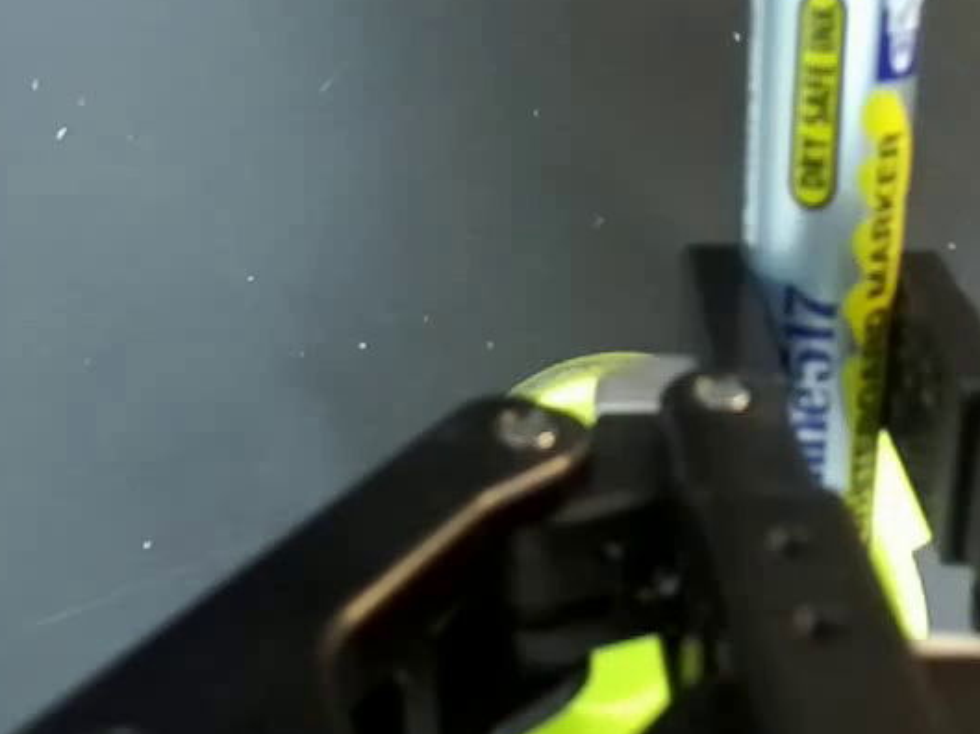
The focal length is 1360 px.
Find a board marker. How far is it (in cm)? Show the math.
Location: (838, 141)
Opposite edges: (742, 174), (908, 189)
Apparent span = √((908 − 742)² + (189 − 174)²) = 167 px
Real span ≈ 2.0 cm
Depth = focal length × real span ÷ apparent span = 1360 × 2.0 ÷ 167 = 16.3 cm
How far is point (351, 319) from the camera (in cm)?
30.8
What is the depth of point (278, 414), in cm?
30.6
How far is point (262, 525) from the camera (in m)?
0.30
